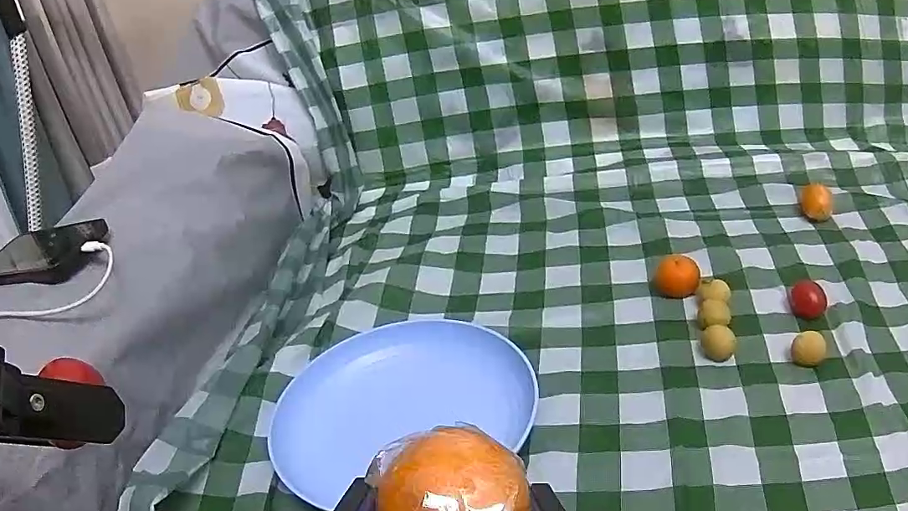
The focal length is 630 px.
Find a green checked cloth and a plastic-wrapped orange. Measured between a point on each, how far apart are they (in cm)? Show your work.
Green checked cloth: at (577, 54), depth ~ 69.3 cm
Plastic-wrapped orange: at (451, 497), depth ~ 12.5 cm
Difference in the image plane ~ 41.6 cm
Depth difference = 69.3 - 12.5 = 56.8 cm
Distance = sqrt(difference in the image plane**2 + depth difference**2) = sqrt(41.6**2 + 56.8**2) = 70.4 cm
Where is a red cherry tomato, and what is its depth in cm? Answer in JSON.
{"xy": [804, 296], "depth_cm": 45.4}
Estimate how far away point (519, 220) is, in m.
0.660
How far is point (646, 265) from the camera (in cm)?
55.7
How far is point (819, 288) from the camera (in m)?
0.451
